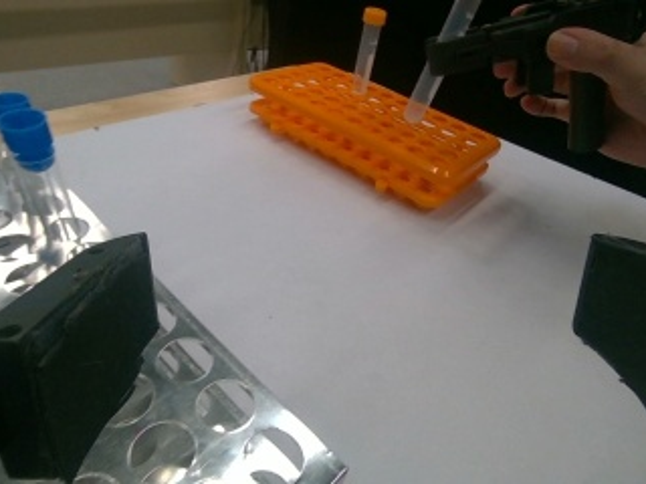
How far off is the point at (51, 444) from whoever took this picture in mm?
61 mm

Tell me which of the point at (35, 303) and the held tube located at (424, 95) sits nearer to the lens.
the point at (35, 303)

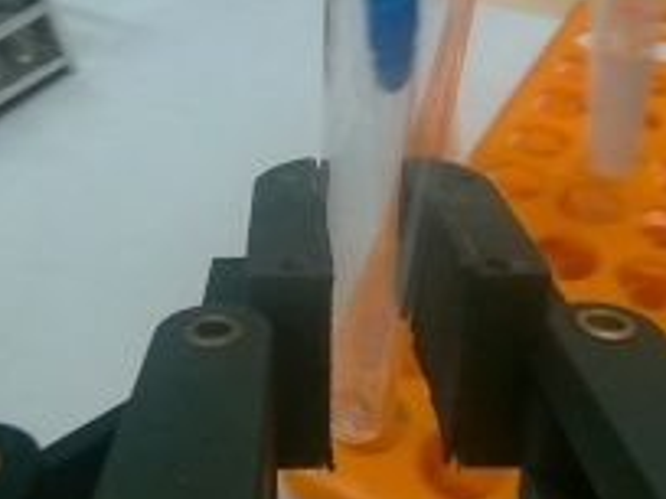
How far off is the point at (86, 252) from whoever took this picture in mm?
279 mm

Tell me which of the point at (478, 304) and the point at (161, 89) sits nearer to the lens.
the point at (478, 304)

